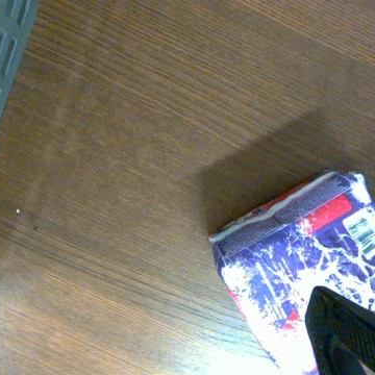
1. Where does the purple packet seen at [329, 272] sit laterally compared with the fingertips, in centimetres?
Just about 12.1 cm to the right.
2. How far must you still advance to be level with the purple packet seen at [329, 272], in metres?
Approx. 0.102 m.
